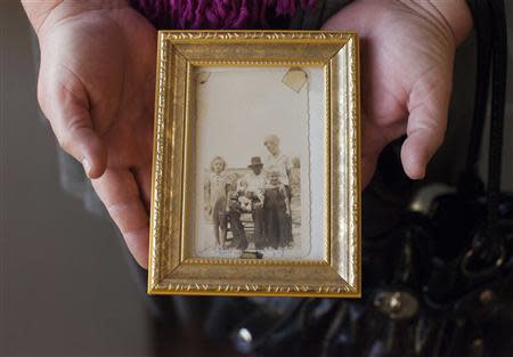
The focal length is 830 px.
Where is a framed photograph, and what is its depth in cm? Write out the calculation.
Pixel: (255, 165)
Opposite edges: (253, 293), (260, 31)
Size in pixels = √((260 − 253)² + (293 − 31)²) = 262 px
Real size ≈ 16.1 cm
Distance = focal length × real size ÷ size in pixels = 830 × 16.1 ÷ 262 = 51.0 cm
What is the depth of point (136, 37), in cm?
54.0
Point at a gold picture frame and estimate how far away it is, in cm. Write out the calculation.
Pixel: (182, 168)
Opposite edges: (251, 293), (258, 31)
Size in pixels = √((258 − 251)² + (293 − 31)²) = 262 px
Real size ≈ 15.9 cm
Distance = focal length × real size ÷ size in pixels = 830 × 15.9 ÷ 262 = 50.4 cm
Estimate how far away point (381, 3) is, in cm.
54.7
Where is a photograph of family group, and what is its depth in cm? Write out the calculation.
Pixel: (251, 165)
Opposite edges: (249, 70), (253, 257)
Size in pixels = √((253 − 249)² + (257 − 70)²) = 187 px
Real size ≈ 11.5 cm
Distance = focal length × real size ÷ size in pixels = 830 × 11.5 ÷ 187 = 51.0 cm
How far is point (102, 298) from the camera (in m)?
0.573
